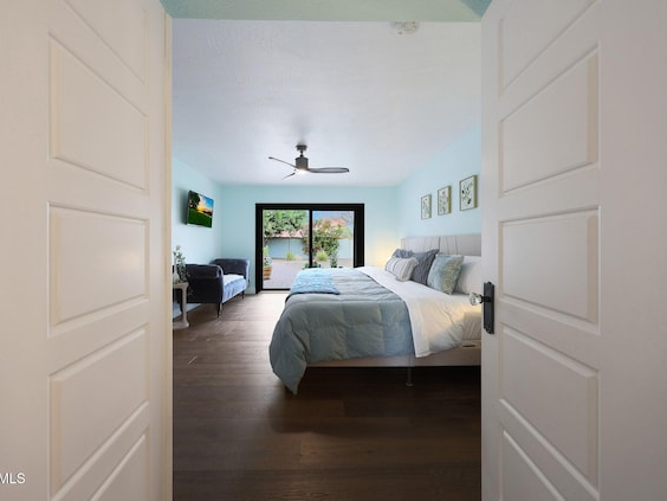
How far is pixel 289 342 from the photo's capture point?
226 centimetres

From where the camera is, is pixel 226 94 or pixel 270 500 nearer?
pixel 270 500

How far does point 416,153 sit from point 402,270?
1.81m

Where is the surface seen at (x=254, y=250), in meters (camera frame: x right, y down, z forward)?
(-1.78, 0.00, 6.70)

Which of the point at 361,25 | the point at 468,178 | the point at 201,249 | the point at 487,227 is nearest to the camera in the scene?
the point at 487,227

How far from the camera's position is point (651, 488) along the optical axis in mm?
581

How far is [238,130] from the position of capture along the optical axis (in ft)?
11.3

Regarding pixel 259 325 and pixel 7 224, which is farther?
pixel 259 325

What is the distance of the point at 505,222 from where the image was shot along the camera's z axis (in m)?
1.07

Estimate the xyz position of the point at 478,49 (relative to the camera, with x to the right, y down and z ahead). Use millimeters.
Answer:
(981, -1374, 2116)

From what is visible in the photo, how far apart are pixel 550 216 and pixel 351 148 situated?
3558mm

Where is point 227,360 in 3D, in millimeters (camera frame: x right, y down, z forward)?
(-1031, 1060, 2875)

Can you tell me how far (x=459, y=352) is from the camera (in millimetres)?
2459

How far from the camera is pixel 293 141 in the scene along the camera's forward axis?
150 inches

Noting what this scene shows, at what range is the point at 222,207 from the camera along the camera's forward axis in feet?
21.7

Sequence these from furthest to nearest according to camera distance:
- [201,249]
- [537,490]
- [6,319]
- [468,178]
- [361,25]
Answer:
[201,249] → [468,178] → [361,25] → [537,490] → [6,319]

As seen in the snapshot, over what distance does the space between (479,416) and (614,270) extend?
180 centimetres

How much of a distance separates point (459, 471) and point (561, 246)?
1.38 m

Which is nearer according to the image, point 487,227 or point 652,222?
point 652,222

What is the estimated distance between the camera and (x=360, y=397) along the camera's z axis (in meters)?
2.27

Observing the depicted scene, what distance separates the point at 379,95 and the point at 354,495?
2838 mm

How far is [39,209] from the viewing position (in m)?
0.59

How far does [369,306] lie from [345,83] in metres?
1.82
